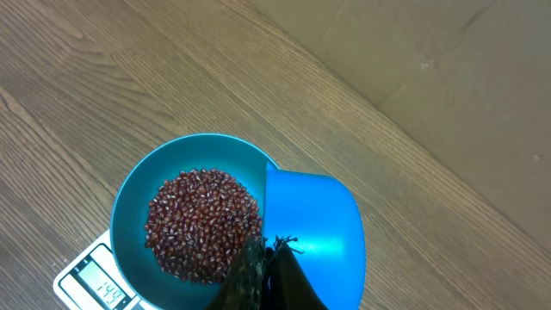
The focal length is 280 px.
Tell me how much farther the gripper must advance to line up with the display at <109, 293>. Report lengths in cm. 12.9 centimeters
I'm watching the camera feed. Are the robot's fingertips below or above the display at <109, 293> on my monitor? Above
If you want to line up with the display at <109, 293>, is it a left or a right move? Left
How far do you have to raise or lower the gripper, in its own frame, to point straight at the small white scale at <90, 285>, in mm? Down by 173 millimeters
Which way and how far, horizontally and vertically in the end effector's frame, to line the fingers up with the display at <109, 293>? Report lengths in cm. Left by 17.1 centimeters and down by 18.1 centimeters
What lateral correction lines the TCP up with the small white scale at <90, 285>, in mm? Left by 191 millimeters
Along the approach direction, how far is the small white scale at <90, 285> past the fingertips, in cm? 13.2 centimeters
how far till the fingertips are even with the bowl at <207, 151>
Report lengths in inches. 8.1 inches
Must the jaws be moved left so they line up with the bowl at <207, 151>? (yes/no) Yes
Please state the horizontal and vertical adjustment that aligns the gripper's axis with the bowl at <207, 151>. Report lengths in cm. Left by 7.2 centimeters and down by 5.3 centimeters
